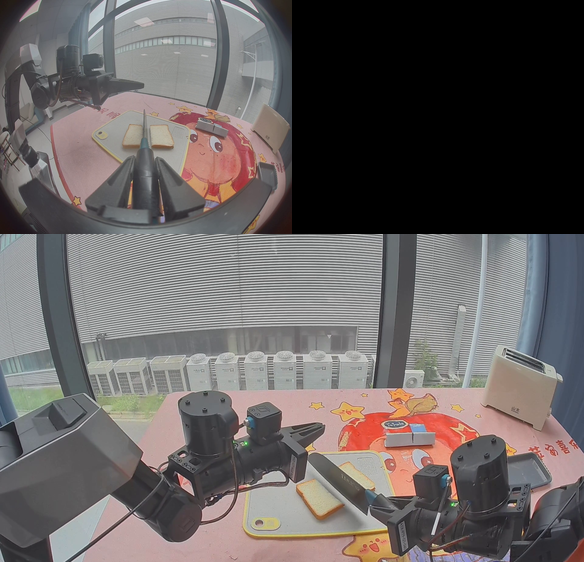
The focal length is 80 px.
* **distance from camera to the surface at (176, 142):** 19 centimetres.
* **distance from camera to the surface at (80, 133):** 22 centimetres.
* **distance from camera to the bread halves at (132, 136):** 20 centimetres.
